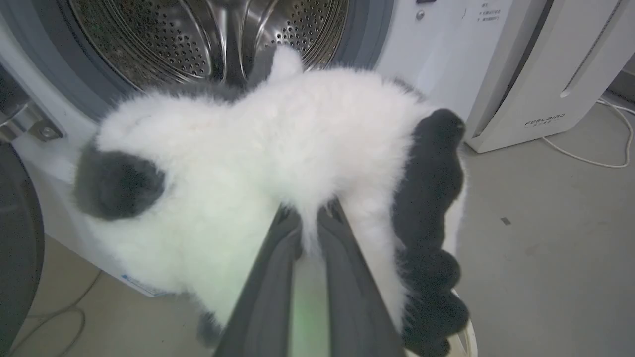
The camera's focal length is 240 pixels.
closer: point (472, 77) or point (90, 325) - point (472, 77)
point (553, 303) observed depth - 17 inches
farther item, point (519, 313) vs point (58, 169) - point (519, 313)
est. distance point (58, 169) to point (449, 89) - 19 inches
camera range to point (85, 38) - 10 inches
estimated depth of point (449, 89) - 12 inches
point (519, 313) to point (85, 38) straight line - 31 inches
